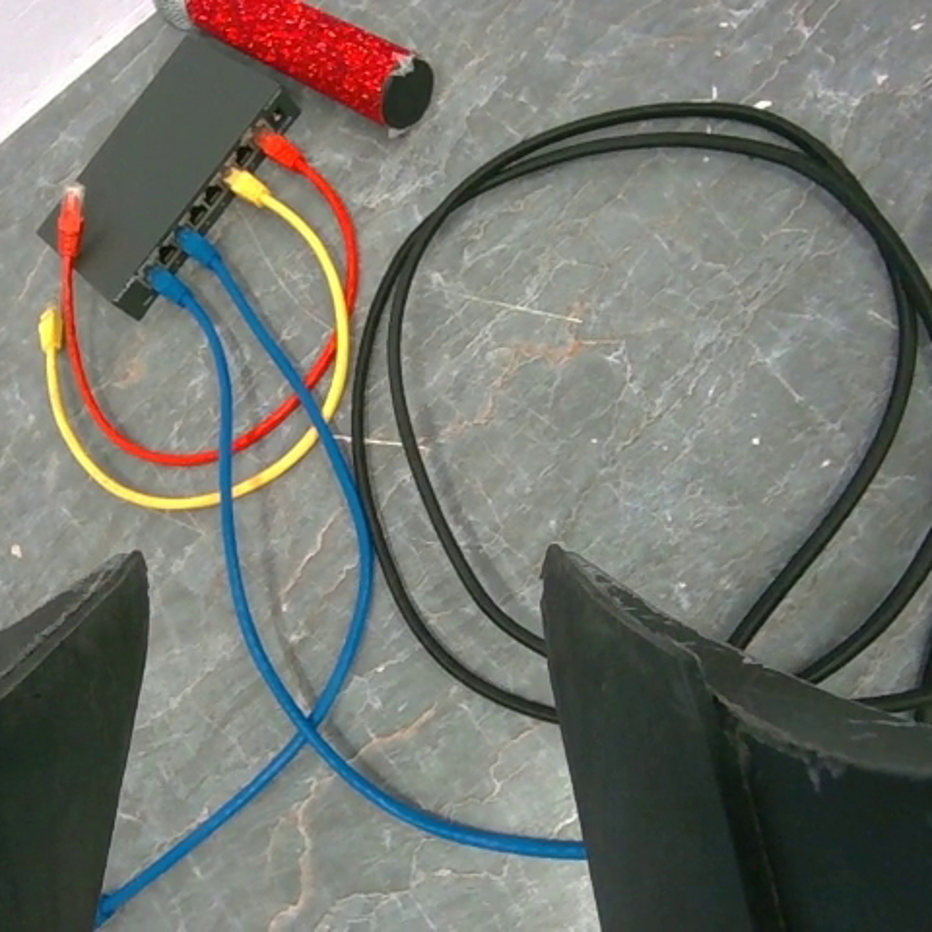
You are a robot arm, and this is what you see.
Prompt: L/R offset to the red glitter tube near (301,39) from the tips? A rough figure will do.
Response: left by 3 centimetres

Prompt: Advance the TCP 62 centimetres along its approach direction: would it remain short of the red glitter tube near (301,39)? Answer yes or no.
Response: no

